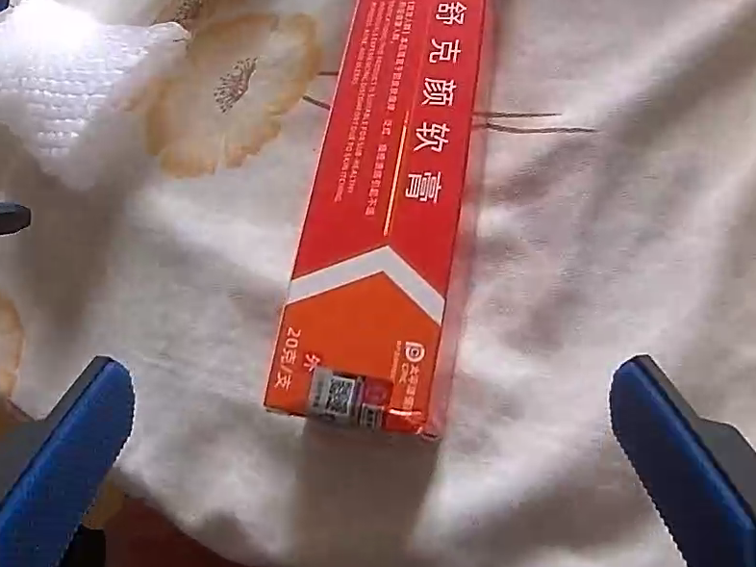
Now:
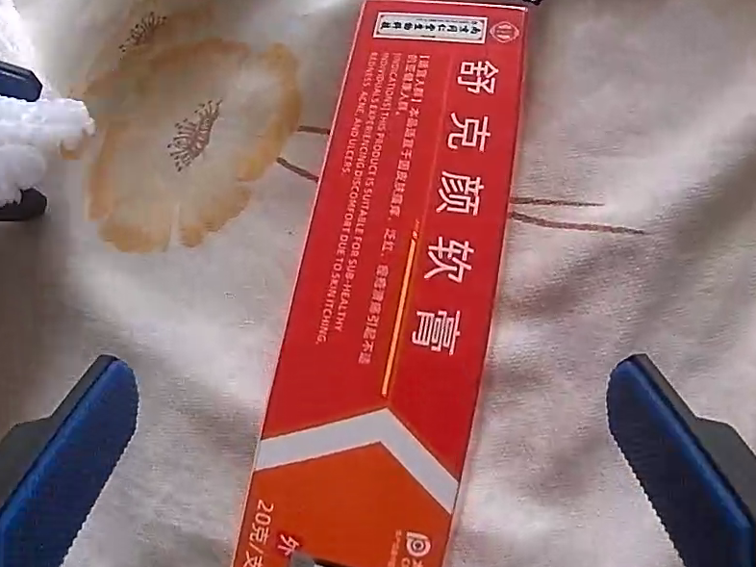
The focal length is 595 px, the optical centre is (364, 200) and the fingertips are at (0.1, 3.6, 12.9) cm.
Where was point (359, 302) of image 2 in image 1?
[365, 172]
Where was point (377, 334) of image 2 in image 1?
[379, 192]
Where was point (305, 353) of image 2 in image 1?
[324, 214]
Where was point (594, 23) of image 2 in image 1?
out of view
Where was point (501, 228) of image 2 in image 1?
[471, 119]
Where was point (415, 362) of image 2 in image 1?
[408, 209]
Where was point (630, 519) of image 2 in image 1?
[605, 364]
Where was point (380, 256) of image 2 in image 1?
[380, 138]
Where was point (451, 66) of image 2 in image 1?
[431, 8]
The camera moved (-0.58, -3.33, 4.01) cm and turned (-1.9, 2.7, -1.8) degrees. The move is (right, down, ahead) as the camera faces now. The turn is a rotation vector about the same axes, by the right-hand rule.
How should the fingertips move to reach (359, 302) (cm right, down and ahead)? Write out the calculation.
Same point in image 1: (365, 172)
Lens distortion: small
Corrected for the turn = (365, 172) rotated by (1.9, -2.7, 1.8) degrees = (338, 152)
Disparity in y = 152 − 302 = -150 px
Pixels from centre = 152 − 200 = -48 px
Depth = (focal length × move down − pixels from centre × move ahead) ÷ disparity = (595 × (-3.33) − (-48) × 4.01) ÷ (-150) = (-1981.35 − (-192.48)) ÷ (-150) = -1788.87 ÷ (-150) = 11.9 cm
Right of the camera = (x − centre x) × depth ÷ focal length = (359 − 364) × 11.9 ÷ 595 = -0.1 cm
Down from the camera = (y − centre y) × depth ÷ focal length = (302 − 200) × 11.9 ÷ 595 = 2.0 cm
From the fingertips = (right, down, depth) − fingertips = (-0.1, 2.0, 11.9) − (0.1, 3.6, 12.9) = (-0.2, -1.6, -1.0) cm
Would the fingertips close on that exact spot? maybe
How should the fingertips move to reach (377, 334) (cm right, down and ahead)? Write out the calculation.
Same point in image 1: (379, 192)
Lens distortion: small
Corrected for the turn = (379, 192) rotated by (1.9, -2.7, 1.8) degrees = (352, 172)
Disparity in y = 172 − 334 = -162 px
Pixels from centre = 172 − 200 = -28 px
Depth = (focal length × move down − pixels from centre × move ahead) ÷ disparity = (595 × (-3.33) − (-28) × 4.01) ÷ (-162) = (-1981.35 − (-112.28)) ÷ (-162) = -1869.07 ÷ (-162) = 11.5 cm
Right of the camera = (x − centre x) × depth ÷ focal length = (377 − 364) × 11.5 ÷ 595 = 0.3 cm
Down from the camera = (y − centre y) × depth ÷ focal length = (334 − 200) × 11.5 ÷ 595 = 2.6 cm
From the fingertips = (right, down, depth) − fingertips = (0.3, 2.6, 11.5) − (0.1, 3.6, 12.9) = (0.2, -1.0, -1.4) cm
Would the fingertips close on that exact spot? maybe
